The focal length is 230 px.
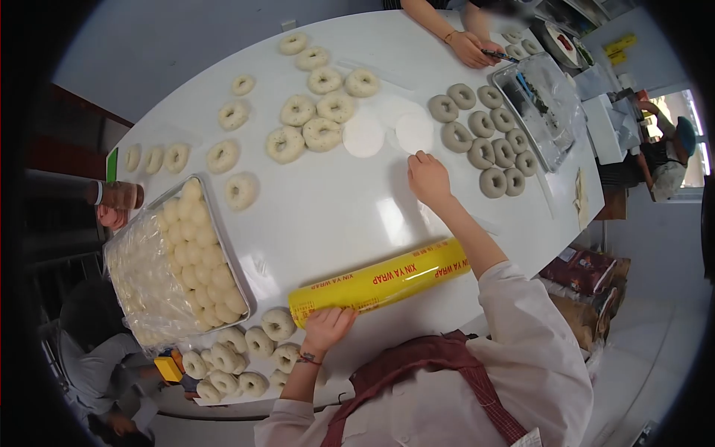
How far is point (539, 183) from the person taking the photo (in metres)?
0.605

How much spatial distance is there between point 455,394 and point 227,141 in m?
0.663

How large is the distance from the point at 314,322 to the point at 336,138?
0.396 meters

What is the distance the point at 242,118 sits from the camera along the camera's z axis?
0.464 meters

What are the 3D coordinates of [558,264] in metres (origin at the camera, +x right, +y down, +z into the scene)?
(1.510, 0.304, 1.358)

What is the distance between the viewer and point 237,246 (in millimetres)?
492

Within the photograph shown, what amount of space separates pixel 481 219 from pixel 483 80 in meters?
0.467

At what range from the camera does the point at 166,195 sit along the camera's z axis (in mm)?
430

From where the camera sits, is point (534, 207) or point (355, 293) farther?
point (534, 207)

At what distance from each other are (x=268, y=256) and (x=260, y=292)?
4.00 inches

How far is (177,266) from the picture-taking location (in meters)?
0.439

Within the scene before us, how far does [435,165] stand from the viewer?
443 mm

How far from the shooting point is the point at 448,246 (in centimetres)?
50.0

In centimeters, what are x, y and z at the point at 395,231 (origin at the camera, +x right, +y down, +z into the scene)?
(6.0, 1.2, 53.9)

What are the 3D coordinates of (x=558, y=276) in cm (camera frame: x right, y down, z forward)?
(150.5, 40.1, 134.4)

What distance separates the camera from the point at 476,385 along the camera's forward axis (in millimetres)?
191

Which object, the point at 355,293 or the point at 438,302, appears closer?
the point at 355,293

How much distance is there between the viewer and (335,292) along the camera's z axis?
45.4 cm

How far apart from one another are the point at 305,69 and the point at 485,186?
22.75 inches

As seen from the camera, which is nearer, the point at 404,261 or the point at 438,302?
the point at 404,261

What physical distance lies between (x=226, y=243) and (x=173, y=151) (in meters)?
0.317
